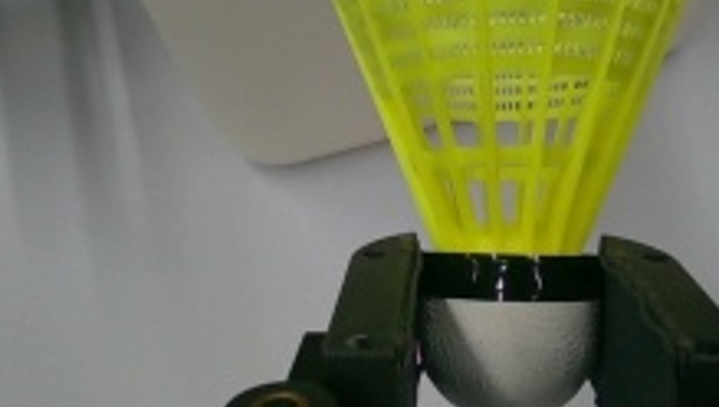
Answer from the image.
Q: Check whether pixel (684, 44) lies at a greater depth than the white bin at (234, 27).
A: yep
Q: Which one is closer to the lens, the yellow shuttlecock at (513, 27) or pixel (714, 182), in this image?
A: the yellow shuttlecock at (513, 27)
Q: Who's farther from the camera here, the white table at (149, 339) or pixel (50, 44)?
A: pixel (50, 44)
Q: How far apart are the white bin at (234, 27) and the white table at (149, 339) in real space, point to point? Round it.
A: about 14 centimetres
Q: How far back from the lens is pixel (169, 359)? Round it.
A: about 31 centimetres
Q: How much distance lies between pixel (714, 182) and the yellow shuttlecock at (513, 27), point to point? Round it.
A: about 28 centimetres
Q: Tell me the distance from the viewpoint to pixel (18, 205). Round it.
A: about 35 centimetres
